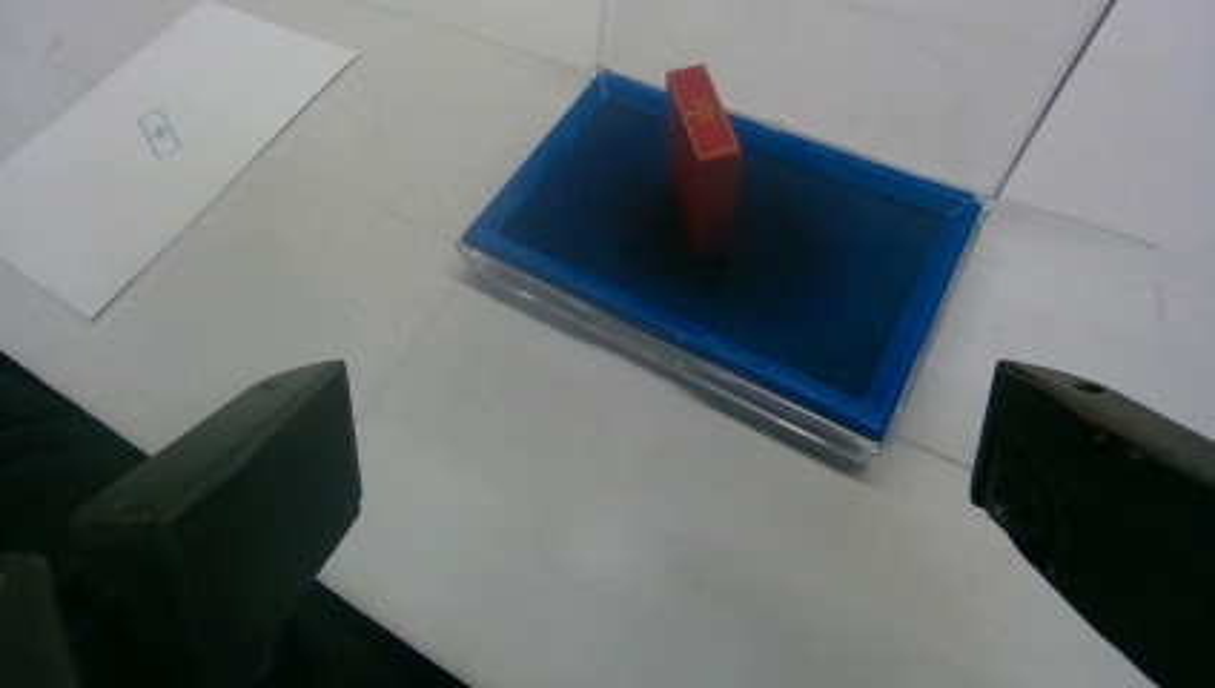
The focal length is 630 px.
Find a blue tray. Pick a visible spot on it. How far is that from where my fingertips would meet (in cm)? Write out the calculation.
Where the fingertips would meet: at (655, 379), depth ≈ 11.2 cm
Blue tray: at (803, 319), depth ≈ 17.1 cm
Forward = object depth - fingertip depth = 17.1 - 11.2 = 5.9 cm
Right of the fingertips ≈ 4.5 cm
Down from the fingertips ≈ -1.3 cm
Straight-line distance = sqrt(forward^2 + right^2 + down^2) = sqrt(5.9^2 + 4.5^2 + (-1.3)^2) = 7.5 cm
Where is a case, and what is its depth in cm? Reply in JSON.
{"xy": [886, 96], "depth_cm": 22.4}
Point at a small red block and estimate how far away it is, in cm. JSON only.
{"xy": [703, 144], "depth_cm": 14.5}
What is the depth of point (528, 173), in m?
0.202
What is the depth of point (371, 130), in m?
0.246
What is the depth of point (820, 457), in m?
0.169
